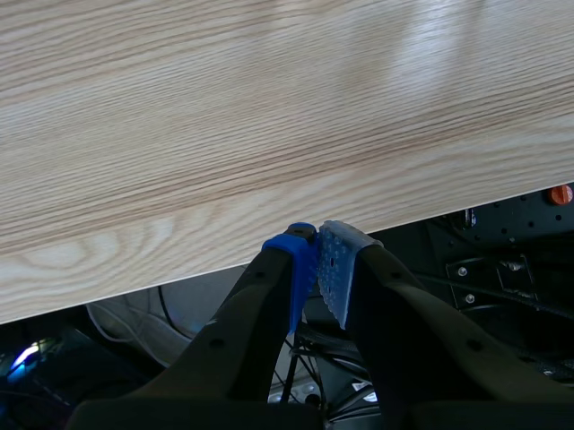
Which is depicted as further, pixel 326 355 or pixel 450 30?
pixel 326 355

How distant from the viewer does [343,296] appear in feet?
0.378

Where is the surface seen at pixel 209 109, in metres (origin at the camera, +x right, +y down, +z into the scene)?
(-0.044, -0.061, 0.192)

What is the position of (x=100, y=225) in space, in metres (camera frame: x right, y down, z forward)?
(-0.103, 0.002, 0.192)

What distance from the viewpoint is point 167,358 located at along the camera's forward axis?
3.019ft

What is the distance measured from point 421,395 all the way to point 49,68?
0.243 metres

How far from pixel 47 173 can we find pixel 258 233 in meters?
0.125

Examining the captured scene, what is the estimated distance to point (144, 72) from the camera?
0.644 ft

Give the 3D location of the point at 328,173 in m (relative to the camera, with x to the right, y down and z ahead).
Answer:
(0.021, -0.026, 0.186)

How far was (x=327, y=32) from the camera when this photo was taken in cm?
19.0

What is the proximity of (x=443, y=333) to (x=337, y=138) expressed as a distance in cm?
13.4

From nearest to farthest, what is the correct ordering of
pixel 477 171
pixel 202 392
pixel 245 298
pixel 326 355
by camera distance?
pixel 202 392
pixel 245 298
pixel 477 171
pixel 326 355

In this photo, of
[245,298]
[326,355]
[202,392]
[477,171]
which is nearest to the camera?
[202,392]

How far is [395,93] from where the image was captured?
0.610ft

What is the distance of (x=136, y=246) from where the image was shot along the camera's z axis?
0.623 feet

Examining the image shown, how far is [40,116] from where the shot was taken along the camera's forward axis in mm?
199

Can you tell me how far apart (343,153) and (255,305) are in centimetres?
12.5

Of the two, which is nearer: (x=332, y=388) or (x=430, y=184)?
(x=430, y=184)

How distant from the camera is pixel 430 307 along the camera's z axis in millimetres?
78

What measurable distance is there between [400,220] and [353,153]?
1.67 inches

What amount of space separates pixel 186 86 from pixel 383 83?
0.107 metres

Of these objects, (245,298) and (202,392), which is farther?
(245,298)

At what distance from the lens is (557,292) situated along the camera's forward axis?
1.214 ft
